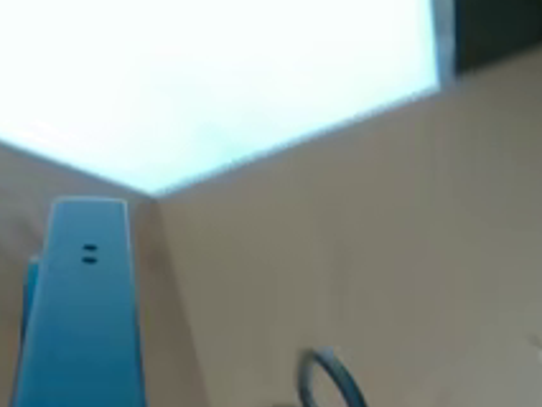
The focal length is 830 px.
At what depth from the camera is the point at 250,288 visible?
1.01 m

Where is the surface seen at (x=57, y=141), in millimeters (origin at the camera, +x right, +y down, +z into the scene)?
(-195, -58, 742)

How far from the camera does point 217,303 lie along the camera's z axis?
1016 mm

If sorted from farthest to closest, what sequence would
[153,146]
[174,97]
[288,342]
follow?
[288,342] → [153,146] → [174,97]

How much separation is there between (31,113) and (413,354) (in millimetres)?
509

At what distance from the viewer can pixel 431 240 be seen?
37.73 inches

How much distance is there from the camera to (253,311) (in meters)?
1.00

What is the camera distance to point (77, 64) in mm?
598

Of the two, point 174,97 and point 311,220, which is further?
point 311,220

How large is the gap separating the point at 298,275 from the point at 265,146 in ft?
0.52

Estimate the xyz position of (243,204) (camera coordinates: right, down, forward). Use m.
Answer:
(-0.038, 0.002, 1.026)

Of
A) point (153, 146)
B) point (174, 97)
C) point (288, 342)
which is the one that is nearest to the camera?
point (174, 97)

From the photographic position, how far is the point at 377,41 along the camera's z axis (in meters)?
0.78

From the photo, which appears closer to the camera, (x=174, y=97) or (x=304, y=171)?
(x=174, y=97)

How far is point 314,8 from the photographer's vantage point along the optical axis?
659mm

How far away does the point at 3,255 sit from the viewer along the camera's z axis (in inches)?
24.62

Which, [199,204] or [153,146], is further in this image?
[199,204]

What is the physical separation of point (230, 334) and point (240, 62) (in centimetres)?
40.3

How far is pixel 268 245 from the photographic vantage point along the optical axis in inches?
39.71

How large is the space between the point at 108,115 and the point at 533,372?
20.07 inches

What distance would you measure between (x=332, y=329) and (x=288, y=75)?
0.33 metres

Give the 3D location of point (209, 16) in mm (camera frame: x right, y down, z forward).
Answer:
(-46, -133, 605)

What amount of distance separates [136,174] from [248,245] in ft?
0.55
